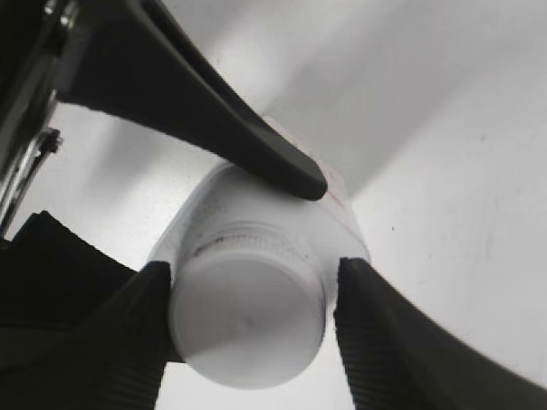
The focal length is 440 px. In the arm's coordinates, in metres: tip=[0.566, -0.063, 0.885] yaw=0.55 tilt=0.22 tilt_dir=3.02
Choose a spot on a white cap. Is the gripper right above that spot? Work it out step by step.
White cap: at (248, 300)
Spot straight below the gripper: (255, 294)
Gap right in the image ~ 0.000 m
Gap up in the image ~ 0.006 m
Image right, in the arm's axes = (cos(yaw), sin(yaw)) = (cos(0.55), sin(0.55)) = (0.853, 0.523)
Image up, in the arm's axes = (-sin(yaw), cos(yaw)) = (-0.523, 0.853)
Move = gap right * image right + gap up * image up = 0.000 * (0.853, 0.523) + 0.006 * (-0.523, 0.853) = (-0.003, 0.005) m
Goal = tip + move = (0.566, -0.063) + (-0.003, 0.005) = (0.563, -0.058) m
Distance to move = sqrt((-0.003)**2 + 0.005**2) = 0.006 m
Lined up (within 0.02 m)? 0.006 < 0.02, so yes
